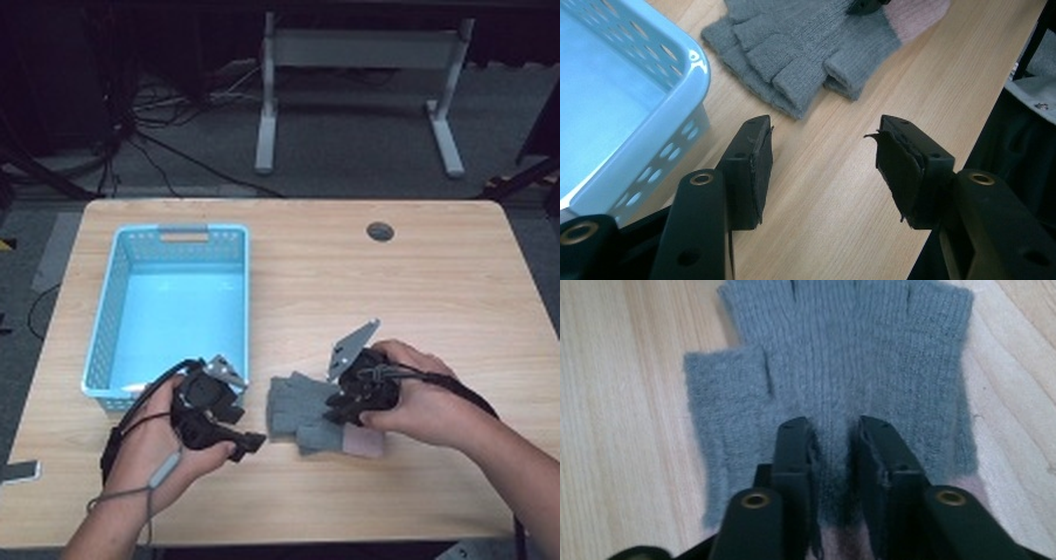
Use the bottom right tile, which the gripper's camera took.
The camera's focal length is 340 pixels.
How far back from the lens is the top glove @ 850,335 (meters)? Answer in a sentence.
The distance from the camera to the top glove @ 850,335 is 0.114 meters.

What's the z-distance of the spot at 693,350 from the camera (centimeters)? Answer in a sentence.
From the lens, the spot at 693,350 is about 14.8 centimeters away.

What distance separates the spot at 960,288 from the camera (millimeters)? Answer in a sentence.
Seen from the camera, the spot at 960,288 lies at a depth of 127 millimeters.

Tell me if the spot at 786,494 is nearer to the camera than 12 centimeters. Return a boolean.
True

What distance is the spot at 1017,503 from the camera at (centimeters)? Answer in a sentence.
The estimated depth of the spot at 1017,503 from the camera is 13.2 centimeters.

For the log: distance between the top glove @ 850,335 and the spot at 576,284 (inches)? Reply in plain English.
Straight-line distance, the top glove @ 850,335 to the spot at 576,284: 5.3 inches.

